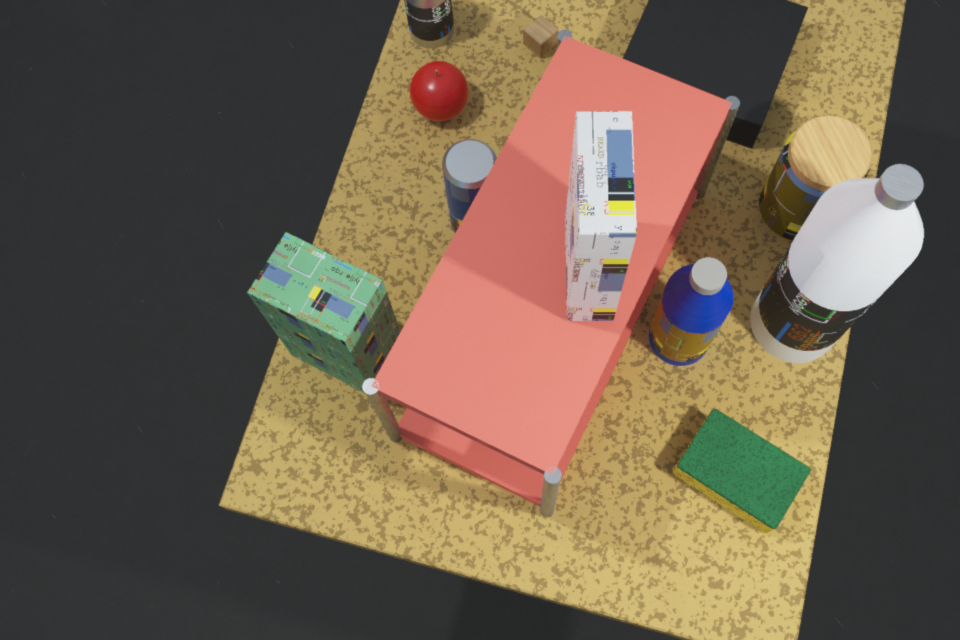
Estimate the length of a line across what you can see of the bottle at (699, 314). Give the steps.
True span: about 5.9 cm
Edge pixels: (662, 296), (721, 325)
Span in the image = sqrt((721 - 662)^2 + (325 - 296)^2) = 66 px
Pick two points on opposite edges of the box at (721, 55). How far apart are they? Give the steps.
True span: about 16.4 cm
Edge pixels: (638, 23), (780, 78)
Span in the image = sqrt((780 - 638)^2 + (78 - 23)^2) = 152 px
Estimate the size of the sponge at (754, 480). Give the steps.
True span: about 10.6 cm
Edge pixels: (692, 440), (791, 503)
Span in the image = sqrt((791 - 692)^2 + (503 - 440)^2) = 117 px
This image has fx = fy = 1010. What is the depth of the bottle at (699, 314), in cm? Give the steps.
Distance = focal length * true span / span in the image = 1010 * 5.9 / 66 = 90.3 cm
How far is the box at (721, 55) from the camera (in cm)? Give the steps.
Distance = focal length * true span / span in the image = 1010 * 16.4 / 152 = 109.0 cm
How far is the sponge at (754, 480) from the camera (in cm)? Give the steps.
Distance = focal length * true span / span in the image = 1010 * 10.6 / 117 = 91.5 cm
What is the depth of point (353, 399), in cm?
102.6
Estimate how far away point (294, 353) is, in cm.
102.5
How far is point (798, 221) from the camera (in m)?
1.019
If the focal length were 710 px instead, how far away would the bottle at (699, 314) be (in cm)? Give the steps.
Distance = focal length * true span / span in the image = 710 * 5.9 / 66 = 63.5 cm
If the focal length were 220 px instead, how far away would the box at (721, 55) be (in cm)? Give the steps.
Distance = focal length * true span / span in the image = 220 * 16.4 / 152 = 23.7 cm
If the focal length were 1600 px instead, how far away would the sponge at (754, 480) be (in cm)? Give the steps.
Distance = focal length * true span / span in the image = 1600 * 10.6 / 117 = 145.0 cm
